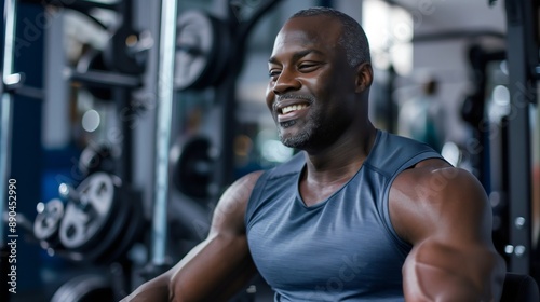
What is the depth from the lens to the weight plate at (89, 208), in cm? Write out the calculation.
Edge pixels: (106, 173), (69, 248)
True span parallel to the image plane: about 29.8 cm
Span in the image = sqrt((106 - 69)^2 + (248 - 173)^2) = 84 px
Focal length: about 660 px
Distance = focal length * true span / span in the image = 660 * 29.8 / 84 = 234.1 cm
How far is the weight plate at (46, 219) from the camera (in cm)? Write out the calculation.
Edge pixels: (56, 198), (40, 240)
True span parallel to the image plane: about 15.6 cm
Span in the image = sqrt((56 - 40)^2 + (240 - 198)^2) = 45 px
Distance = focal length * true span / span in the image = 660 * 15.6 / 45 = 228.8 cm
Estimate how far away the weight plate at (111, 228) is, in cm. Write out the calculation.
Edge pixels: (129, 188), (90, 262)
True span parallel to the image plane: about 30.1 cm
Span in the image = sqrt((129 - 90)^2 + (262 - 188)^2) = 84 px
Distance = focal length * true span / span in the image = 660 * 30.1 / 84 = 236.5 cm
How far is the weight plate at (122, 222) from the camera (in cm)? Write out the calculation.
Edge pixels: (136, 191), (104, 263)
True span parallel to the image plane: about 28.6 cm
Span in the image = sqrt((136 - 104)^2 + (263 - 191)^2) = 79 px
Distance = focal length * true span / span in the image = 660 * 28.6 / 79 = 238.9 cm
